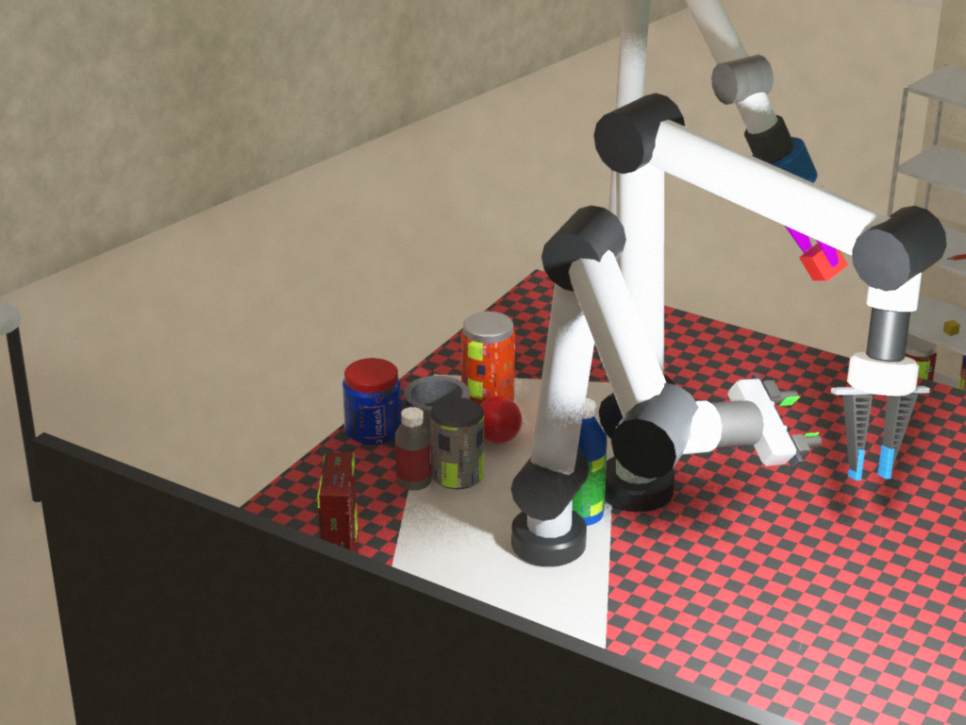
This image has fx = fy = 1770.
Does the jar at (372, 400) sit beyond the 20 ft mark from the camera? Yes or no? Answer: No.
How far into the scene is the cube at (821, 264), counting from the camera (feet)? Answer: 8 ft.
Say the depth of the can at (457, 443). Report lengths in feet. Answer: 8 ft.
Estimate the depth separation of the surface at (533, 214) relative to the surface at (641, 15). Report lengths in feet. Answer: 8 ft.
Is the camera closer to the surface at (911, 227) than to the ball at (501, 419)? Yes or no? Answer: Yes.
